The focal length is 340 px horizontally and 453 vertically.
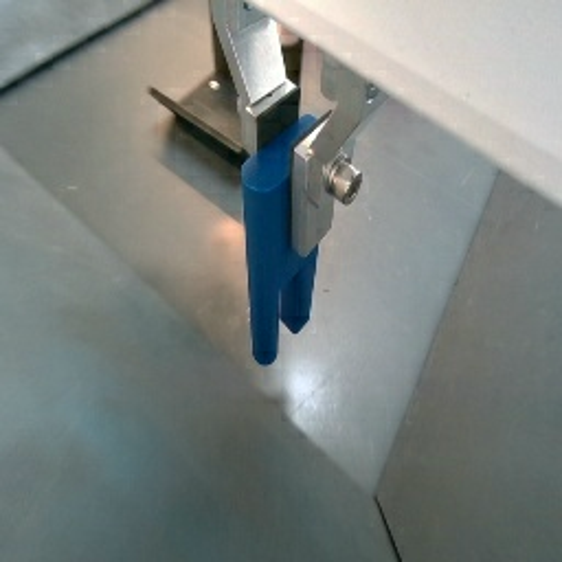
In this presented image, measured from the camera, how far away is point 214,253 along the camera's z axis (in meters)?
0.306

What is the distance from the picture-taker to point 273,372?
25.9 cm

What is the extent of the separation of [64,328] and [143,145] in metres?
0.222

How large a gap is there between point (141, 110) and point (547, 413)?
41.8 cm

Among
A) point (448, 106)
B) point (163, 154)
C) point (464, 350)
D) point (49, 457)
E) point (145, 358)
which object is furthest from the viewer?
point (163, 154)

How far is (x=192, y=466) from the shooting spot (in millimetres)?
160

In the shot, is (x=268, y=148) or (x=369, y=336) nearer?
(x=268, y=148)

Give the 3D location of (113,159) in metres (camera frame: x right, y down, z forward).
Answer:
(-0.169, -0.096, 0.356)

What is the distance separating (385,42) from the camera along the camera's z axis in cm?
6.9

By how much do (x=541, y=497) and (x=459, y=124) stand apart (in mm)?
162

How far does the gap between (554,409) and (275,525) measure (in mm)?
152

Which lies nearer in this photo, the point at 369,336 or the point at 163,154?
the point at 369,336

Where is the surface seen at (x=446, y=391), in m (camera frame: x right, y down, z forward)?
(0.116, 0.056, 0.229)

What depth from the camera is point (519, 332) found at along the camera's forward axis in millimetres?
221

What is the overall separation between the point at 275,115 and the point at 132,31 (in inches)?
17.47

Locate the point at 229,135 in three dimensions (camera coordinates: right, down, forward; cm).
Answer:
(-4.9, -11.8, 36.9)

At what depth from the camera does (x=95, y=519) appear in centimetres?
12.1

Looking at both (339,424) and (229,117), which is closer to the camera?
(339,424)

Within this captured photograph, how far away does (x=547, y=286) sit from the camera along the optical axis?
0.750 feet

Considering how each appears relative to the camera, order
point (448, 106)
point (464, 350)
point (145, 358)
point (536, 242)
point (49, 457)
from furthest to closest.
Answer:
point (536, 242), point (464, 350), point (145, 358), point (49, 457), point (448, 106)

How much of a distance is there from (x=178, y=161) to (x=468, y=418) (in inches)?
12.15

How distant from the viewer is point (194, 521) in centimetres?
14.0

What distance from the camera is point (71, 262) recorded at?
24.1 cm
